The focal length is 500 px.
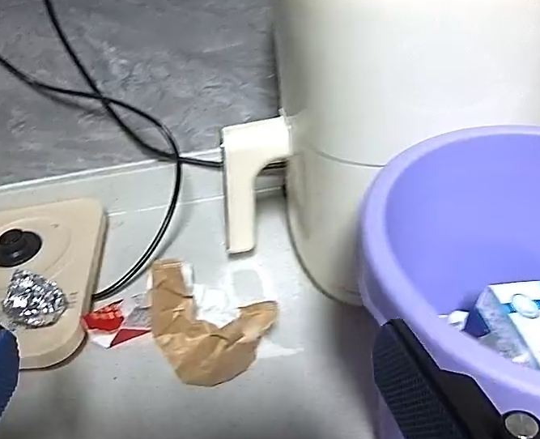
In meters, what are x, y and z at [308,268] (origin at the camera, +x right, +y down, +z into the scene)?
(0.033, 0.041, 0.416)

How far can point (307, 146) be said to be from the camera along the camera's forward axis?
346 mm

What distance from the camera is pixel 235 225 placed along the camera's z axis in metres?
0.42

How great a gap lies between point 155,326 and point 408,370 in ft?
0.93

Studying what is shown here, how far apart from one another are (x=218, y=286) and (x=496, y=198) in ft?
0.81

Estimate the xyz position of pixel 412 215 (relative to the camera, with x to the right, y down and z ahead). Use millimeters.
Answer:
(76, -1, 259)

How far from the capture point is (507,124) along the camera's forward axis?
0.30 m

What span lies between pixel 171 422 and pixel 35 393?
0.374 ft

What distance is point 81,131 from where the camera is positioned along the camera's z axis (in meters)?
0.50

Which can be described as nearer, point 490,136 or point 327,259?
point 490,136

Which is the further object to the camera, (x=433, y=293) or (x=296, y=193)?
(x=296, y=193)

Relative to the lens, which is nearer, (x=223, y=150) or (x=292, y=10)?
(x=292, y=10)

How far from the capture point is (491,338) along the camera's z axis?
0.883ft

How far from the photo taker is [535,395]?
0.13 metres

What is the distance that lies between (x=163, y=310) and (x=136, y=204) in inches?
8.16

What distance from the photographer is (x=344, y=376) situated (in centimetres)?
34.4

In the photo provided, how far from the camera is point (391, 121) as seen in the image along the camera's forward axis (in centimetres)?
29.0

